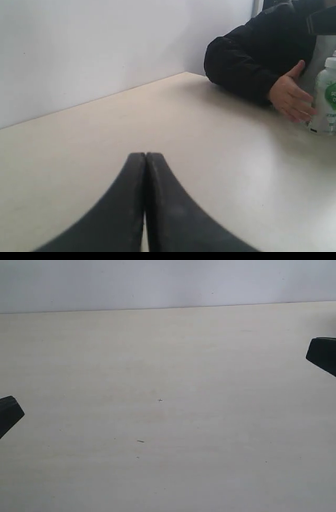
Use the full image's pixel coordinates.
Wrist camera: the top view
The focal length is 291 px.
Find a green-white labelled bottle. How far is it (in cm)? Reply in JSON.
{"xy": [325, 98], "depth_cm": 59.6}
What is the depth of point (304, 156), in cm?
55.4
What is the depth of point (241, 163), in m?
0.531
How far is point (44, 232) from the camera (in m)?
0.385
